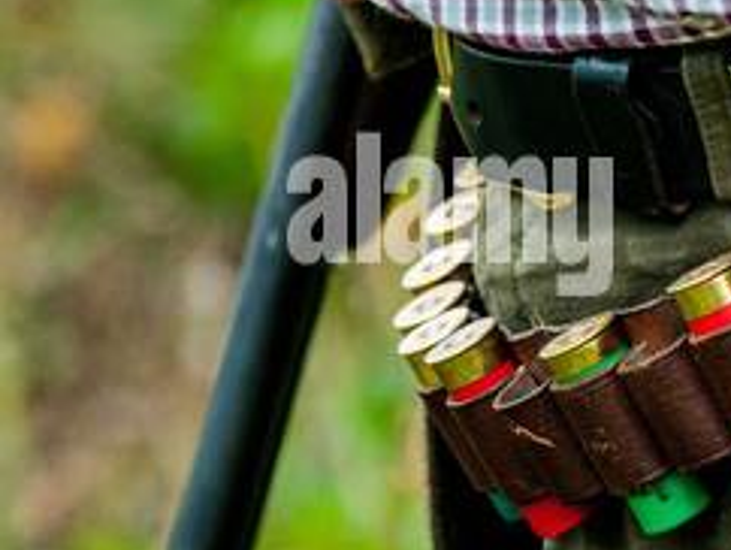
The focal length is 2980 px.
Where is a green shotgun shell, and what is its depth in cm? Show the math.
Location: (587, 364)
Opposite edges: (572, 324), (681, 524)
Size in the image = √((681 − 572)² + (524 − 324)²) = 228 px
Physical size ≈ 6.6 cm
Distance = focal length × physical size ÷ size in the image = 2980 × 6.6 ÷ 228 = 86.3 cm
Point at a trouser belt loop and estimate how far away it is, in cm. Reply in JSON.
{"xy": [720, 125], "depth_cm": 81.4}
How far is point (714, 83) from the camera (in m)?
0.81
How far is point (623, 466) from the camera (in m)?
0.86
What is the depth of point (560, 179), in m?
0.87
